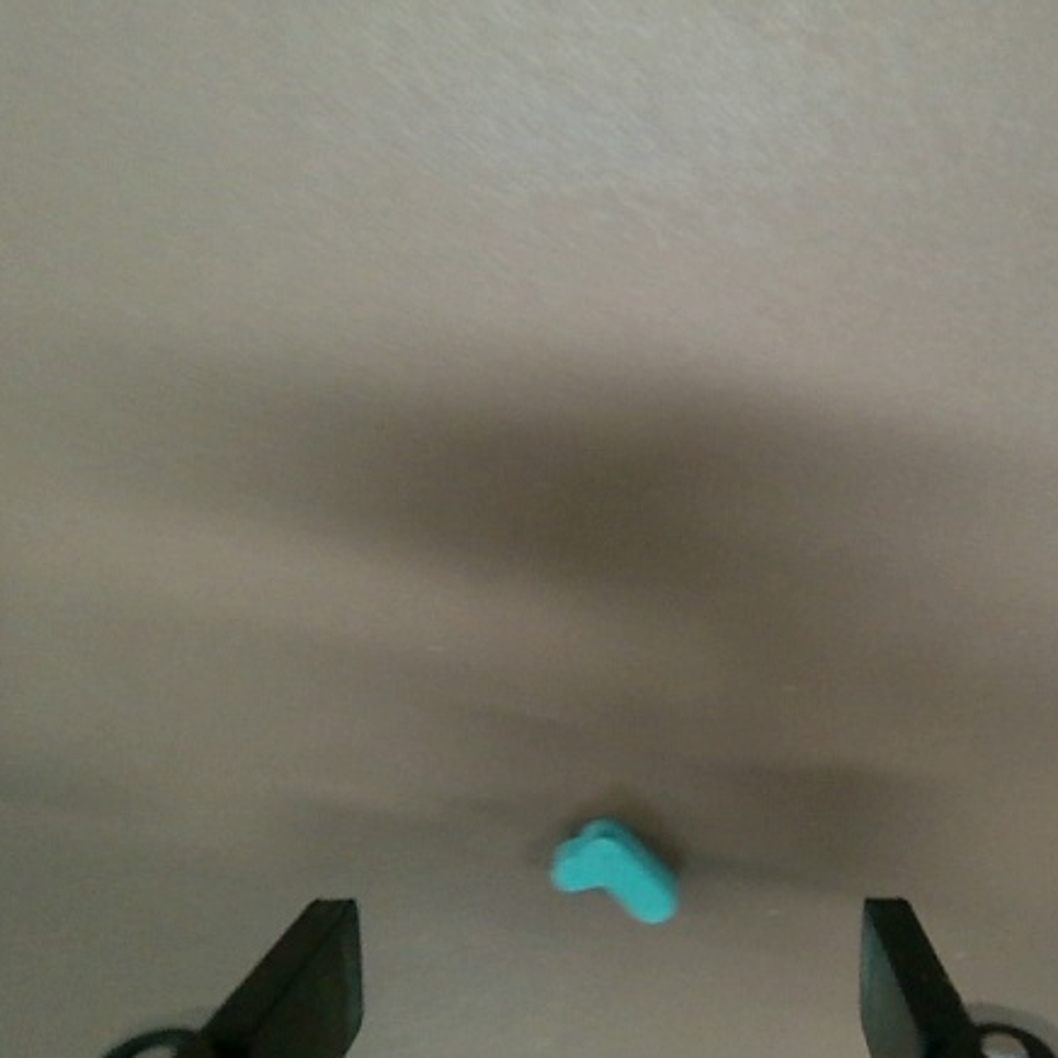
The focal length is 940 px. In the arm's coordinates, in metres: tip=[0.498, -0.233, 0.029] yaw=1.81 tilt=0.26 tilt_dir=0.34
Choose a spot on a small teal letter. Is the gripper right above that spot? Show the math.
Small teal letter: at (615, 872)
Spot straight below the gripper: (615, 802)
Gap right in the image ≈ -0.001 m
Gap up in the image ≈ -0.013 m
Image right, in the arm's axes = (cos(yaw), sin(yaw)) = (cos(1.81), sin(1.81)) = (-0.237, 0.972)
Image up, in the arm's axes = (-sin(yaw), cos(yaw)) = (-0.972, -0.237)
Move = gap right · image right + gap up · image up = -0.001 · (-0.237, 0.972) + (-0.013) · (-0.972, -0.237) = (0.013, 0.002) m
Target = tip + move = (0.498, -0.233) + (0.013, 0.002) = (0.511, -0.231) m
Length of the move = √(0.013² + 0.002²) = 0.013 m
Lined up (within 0.02 m)? 0.013 < 0.02, so yes
